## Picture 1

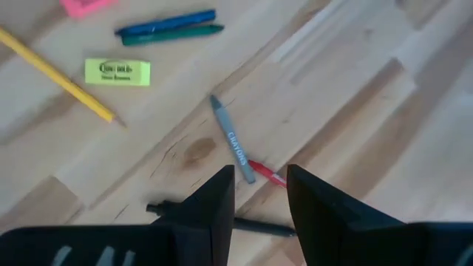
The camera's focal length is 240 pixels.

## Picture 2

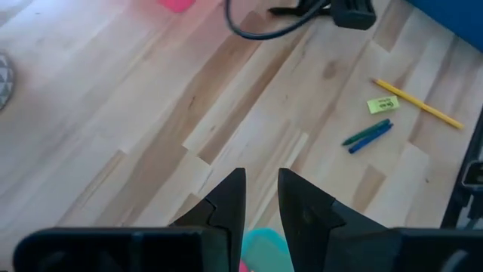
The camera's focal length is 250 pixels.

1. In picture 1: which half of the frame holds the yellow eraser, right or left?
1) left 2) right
1
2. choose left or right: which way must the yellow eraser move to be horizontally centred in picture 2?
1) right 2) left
2
